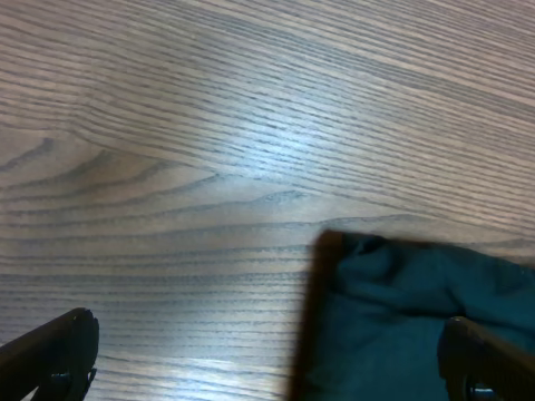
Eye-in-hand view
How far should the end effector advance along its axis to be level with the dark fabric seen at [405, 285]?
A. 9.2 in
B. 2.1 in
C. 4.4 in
C
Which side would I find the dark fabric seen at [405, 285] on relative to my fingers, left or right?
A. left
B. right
B
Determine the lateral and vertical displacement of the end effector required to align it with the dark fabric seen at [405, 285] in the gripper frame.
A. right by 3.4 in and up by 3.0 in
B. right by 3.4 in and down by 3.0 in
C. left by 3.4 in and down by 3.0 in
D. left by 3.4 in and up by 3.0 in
B
